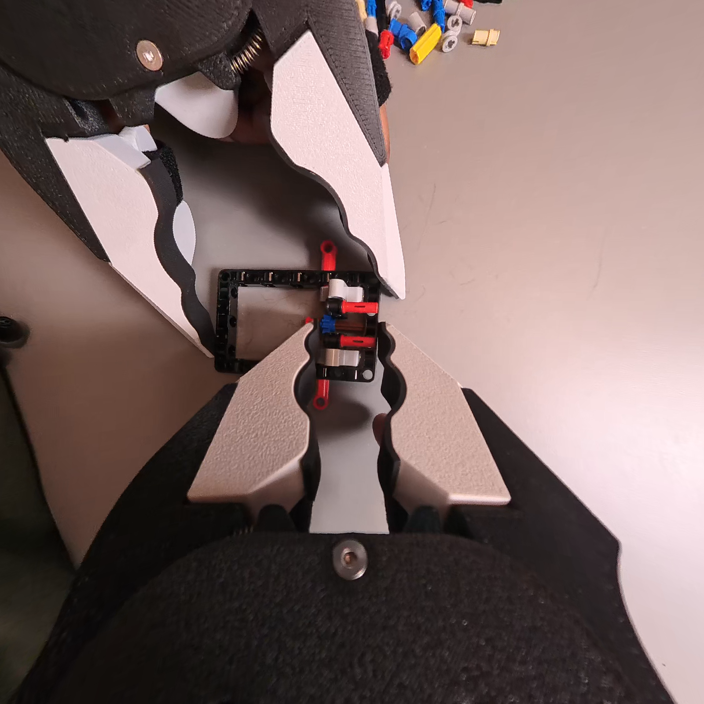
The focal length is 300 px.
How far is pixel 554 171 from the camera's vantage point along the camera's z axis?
151 millimetres

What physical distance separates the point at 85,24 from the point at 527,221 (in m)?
0.176

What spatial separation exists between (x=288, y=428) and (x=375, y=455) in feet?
0.316

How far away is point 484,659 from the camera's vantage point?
1.56 inches

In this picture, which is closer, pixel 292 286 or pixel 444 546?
pixel 444 546

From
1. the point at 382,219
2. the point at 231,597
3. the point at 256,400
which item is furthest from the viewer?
the point at 382,219

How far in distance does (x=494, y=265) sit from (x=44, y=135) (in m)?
0.181

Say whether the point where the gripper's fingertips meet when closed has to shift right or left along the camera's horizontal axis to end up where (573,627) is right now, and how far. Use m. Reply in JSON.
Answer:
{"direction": "right", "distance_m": 0.032}

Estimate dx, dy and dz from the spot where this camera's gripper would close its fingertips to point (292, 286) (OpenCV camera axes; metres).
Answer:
(-0.033, -0.021, 0.010)

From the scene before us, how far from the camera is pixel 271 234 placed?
0.166 metres

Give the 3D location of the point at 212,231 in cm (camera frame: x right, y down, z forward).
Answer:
(-8.0, -6.9, 16.9)

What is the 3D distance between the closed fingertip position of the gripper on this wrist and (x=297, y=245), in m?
0.056

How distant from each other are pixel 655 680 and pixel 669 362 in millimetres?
162

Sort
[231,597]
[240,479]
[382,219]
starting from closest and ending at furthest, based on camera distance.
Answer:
[231,597] → [240,479] → [382,219]

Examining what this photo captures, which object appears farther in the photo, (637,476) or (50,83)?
(637,476)

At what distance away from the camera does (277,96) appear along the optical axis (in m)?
0.090

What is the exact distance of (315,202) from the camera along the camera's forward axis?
0.536 ft

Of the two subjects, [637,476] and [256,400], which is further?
[637,476]

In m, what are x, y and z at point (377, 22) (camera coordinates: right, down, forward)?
(0.013, -0.173, 0.155)

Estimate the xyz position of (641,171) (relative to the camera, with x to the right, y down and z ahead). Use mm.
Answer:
(144, -90, 147)

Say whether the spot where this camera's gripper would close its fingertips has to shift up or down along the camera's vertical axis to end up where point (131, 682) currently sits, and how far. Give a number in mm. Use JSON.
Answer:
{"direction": "down", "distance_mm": 57}

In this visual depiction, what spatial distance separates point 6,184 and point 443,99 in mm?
263

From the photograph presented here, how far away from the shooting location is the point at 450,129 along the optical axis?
156mm

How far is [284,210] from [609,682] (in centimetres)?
19.0

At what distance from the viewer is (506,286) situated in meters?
0.154

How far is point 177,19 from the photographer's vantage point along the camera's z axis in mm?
75

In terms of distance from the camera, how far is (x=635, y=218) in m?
0.147
